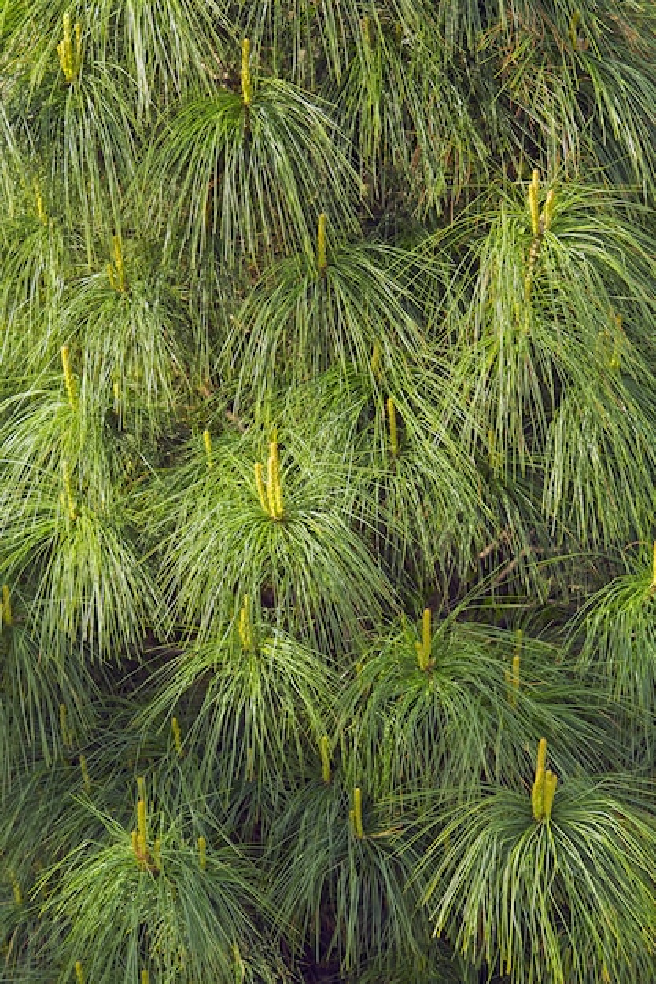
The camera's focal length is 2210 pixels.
est. length of the yellow-green pine candle @ column 272, row 478: 0.1 m
the yellow-green pine candle @ column 272, row 478 observed depth: 3.0 m
